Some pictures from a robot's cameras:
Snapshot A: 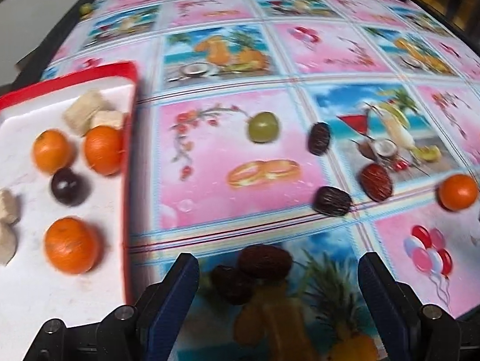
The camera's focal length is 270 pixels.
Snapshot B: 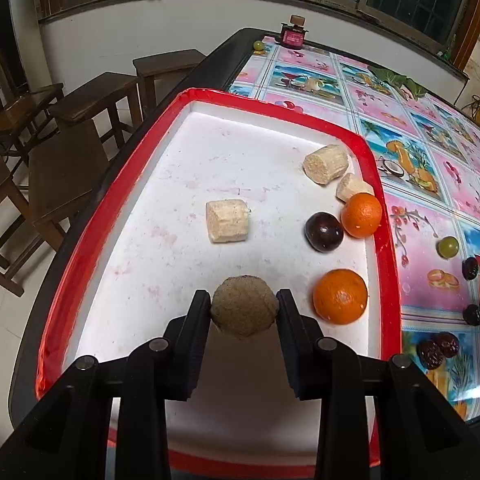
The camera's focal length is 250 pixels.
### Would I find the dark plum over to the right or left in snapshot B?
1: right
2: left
1

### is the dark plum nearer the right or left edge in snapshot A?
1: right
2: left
2

